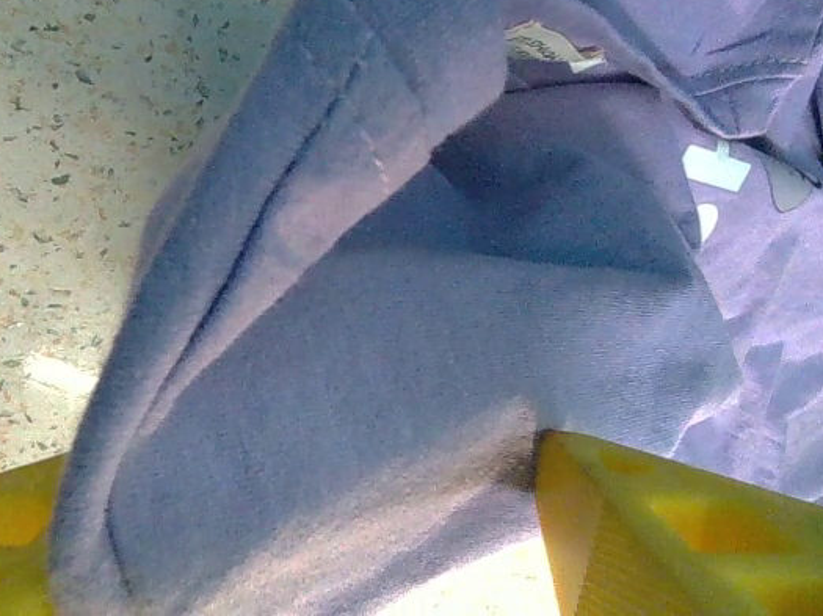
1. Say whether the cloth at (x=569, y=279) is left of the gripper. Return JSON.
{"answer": false}
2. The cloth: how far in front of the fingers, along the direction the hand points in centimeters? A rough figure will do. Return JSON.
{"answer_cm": 4}
